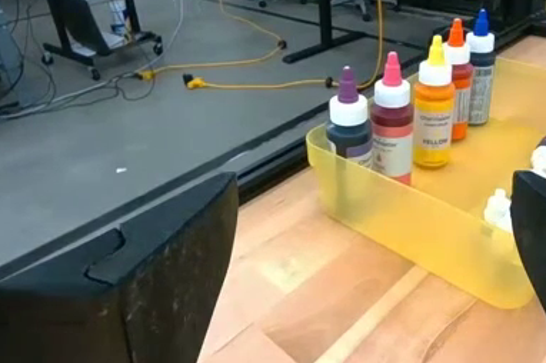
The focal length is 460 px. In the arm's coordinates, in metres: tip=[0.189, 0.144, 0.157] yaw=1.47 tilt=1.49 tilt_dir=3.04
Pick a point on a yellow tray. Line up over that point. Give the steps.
Yellow tray: at (420, 217)
Where the gripper would land: below the picture
Gap right in the picture ~ 0.045 m
Gap up in the picture ~ 0.154 m
Picture right, in the arm's axes = (cos(yaw), sin(yaw)) = (cos(1.47), sin(1.47)) = (0.101, 0.995)
Picture up, in the arm's axes = (-sin(yaw), cos(yaw)) = (-0.995, 0.101)
Move = gap right * picture right + gap up * picture up = 0.045 * (0.101, 0.995) + 0.154 * (-0.995, 0.101) = (-0.149, 0.060) m
Target = tip + move = (0.189, 0.144) + (-0.149, 0.060) = (0.040, 0.204) m
Length of the move = sqrt((-0.149)**2 + 0.060**2) = 0.161 m
Lined up to begin with (within 0.02 m)? 0.161 >= 0.02, so no
